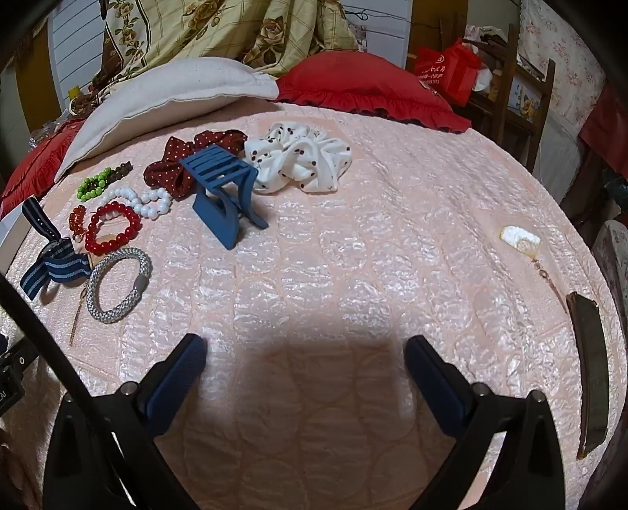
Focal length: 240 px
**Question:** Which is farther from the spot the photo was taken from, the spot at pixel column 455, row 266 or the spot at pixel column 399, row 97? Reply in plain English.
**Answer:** The spot at pixel column 399, row 97 is farther.

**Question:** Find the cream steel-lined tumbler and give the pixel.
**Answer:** This photo doesn't show any cream steel-lined tumbler.

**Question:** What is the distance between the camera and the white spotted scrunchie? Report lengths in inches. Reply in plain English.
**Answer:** Estimated at 6.4 inches.

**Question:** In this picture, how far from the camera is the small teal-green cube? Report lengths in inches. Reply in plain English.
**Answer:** I don't see the small teal-green cube anywhere in the frame.

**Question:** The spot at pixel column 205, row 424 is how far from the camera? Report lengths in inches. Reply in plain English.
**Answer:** 3.4 inches, roughly.

